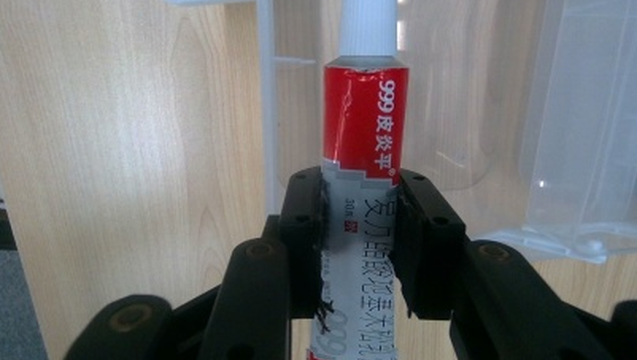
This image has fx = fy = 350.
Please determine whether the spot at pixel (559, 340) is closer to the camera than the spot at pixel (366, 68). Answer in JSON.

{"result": true}

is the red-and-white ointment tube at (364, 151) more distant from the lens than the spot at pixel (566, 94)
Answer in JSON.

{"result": false}

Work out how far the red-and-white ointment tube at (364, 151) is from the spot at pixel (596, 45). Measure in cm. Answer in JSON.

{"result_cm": 28.7}

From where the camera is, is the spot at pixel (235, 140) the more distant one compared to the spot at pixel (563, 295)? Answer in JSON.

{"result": false}

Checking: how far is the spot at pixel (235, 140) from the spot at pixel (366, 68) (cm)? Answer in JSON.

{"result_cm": 17.3}

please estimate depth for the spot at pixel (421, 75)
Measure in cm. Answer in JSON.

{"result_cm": 25.0}

